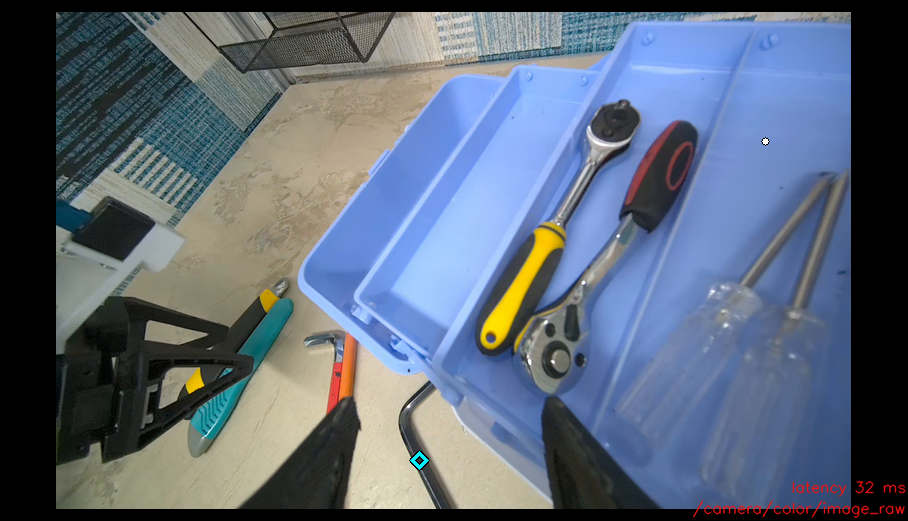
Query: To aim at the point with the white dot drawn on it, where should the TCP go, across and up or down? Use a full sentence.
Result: The sideways and vertical offset from the gripper's axis to the point with the white dot drawn on it is 15.9 cm to the right and 7.3 cm up.
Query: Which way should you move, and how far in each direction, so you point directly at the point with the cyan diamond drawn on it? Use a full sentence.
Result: To line the gripper up with the point with the cyan diamond drawn on it, it should move 2.1 cm to the left and 14.0 cm down.
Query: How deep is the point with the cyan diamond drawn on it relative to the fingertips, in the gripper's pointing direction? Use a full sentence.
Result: Projected onto the approach axis, the distance from the fingertips to the point with the cyan diamond drawn on it comes to 6.5 cm.
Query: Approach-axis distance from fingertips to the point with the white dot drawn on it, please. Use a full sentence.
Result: Depth-wise, along the approach, the point with the white dot drawn on it lies in front of the fingers by 8.5 cm.
